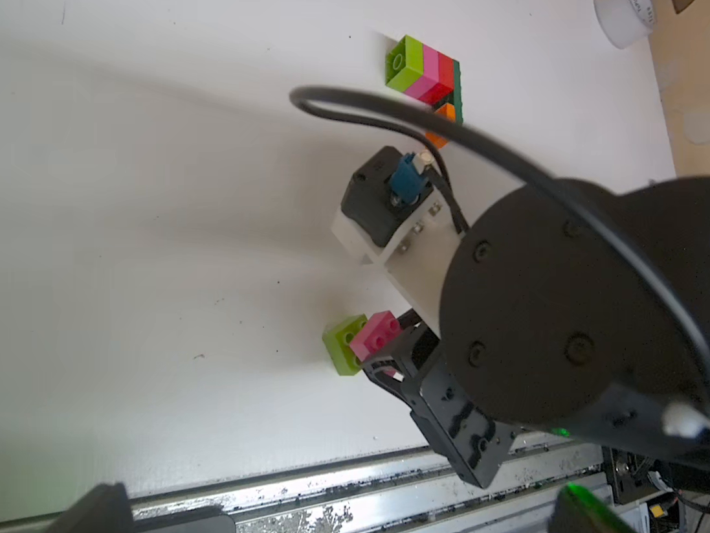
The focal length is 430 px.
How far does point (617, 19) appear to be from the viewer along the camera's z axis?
66.3 cm

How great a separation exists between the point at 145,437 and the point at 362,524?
6.29 inches

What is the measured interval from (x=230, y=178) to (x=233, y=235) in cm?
3.9

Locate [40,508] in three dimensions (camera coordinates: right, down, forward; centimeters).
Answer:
(-16.1, 11.5, 21.5)

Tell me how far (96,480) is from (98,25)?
260 mm

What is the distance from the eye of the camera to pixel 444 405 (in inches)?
8.22

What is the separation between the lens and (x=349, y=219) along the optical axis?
0.222 metres

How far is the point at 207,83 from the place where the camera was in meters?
0.307

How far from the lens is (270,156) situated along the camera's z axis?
32.4 cm

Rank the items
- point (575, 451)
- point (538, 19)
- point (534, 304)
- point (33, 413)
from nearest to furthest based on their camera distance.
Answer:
point (534, 304), point (33, 413), point (575, 451), point (538, 19)

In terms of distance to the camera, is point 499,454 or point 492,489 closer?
point 499,454

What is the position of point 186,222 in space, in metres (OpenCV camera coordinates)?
(-0.112, -0.027, 0.281)

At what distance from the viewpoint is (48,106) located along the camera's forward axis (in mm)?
249

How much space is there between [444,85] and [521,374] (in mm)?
345

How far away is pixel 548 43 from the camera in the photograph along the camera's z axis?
584mm

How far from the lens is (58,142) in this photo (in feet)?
0.815

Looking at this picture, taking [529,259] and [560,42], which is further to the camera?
[560,42]

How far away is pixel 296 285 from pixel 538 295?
0.728 feet

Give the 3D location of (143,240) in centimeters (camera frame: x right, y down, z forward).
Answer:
(-13.2, -1.5, 26.5)

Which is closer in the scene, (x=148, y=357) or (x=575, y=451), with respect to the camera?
(x=148, y=357)

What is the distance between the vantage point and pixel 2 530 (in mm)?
204

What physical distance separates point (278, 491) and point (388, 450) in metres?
0.092

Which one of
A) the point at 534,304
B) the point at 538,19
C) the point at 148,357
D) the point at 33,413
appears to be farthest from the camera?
the point at 538,19
